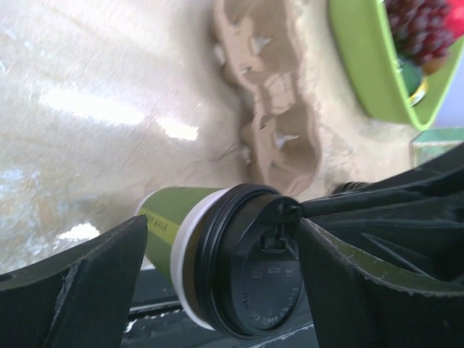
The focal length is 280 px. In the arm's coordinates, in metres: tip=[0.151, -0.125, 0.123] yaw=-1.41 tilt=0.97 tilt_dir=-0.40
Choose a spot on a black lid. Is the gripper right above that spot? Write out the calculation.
Black lid: at (249, 280)
Spot straight below the gripper: (221, 222)
Error right in the image ≈ 0.007 m
Error up in the image ≈ -0.028 m
Image right, in the arm's axes = (cos(yaw), sin(yaw)) = (cos(-1.41), sin(-1.41)) = (0.160, -0.987)
Image up, in the arm's axes = (-sin(yaw), cos(yaw)) = (0.987, 0.160)
Move = error right × image right + error up × image up = 0.007 × (0.160, -0.987) + (-0.028) × (0.987, 0.160) = (-0.027, -0.011) m
New position = tip + move = (0.151, -0.125) + (-0.027, -0.011) = (0.124, -0.136) m
Distance to move = √((-0.027)² + (-0.011)²) = 0.029 m
Lined up (within 0.02 m)? 0.029 ≥ 0.02, so no
